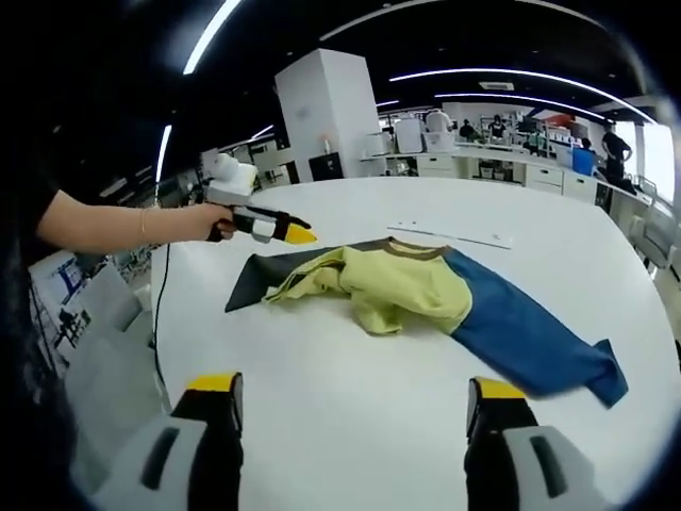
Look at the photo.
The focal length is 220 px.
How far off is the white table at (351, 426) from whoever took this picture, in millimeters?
About 173mm
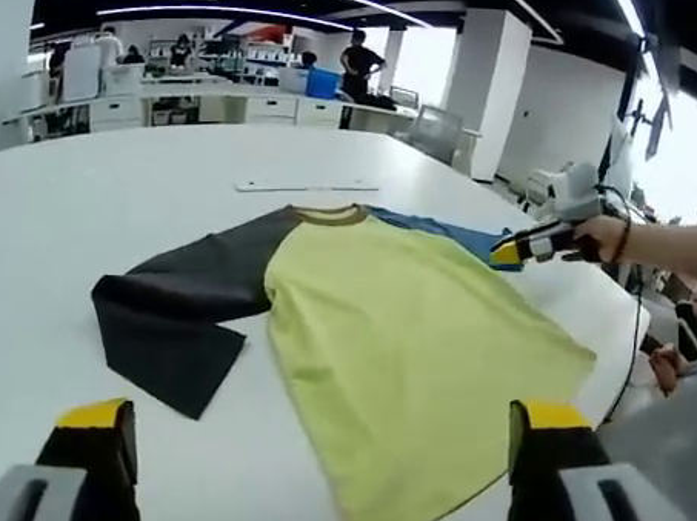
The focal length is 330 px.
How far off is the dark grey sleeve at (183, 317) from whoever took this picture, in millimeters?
About 254mm
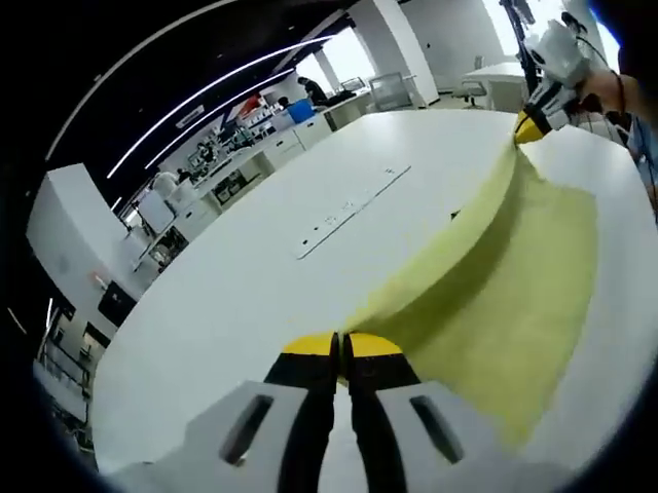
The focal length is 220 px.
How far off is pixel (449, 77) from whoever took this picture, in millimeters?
About 3129mm
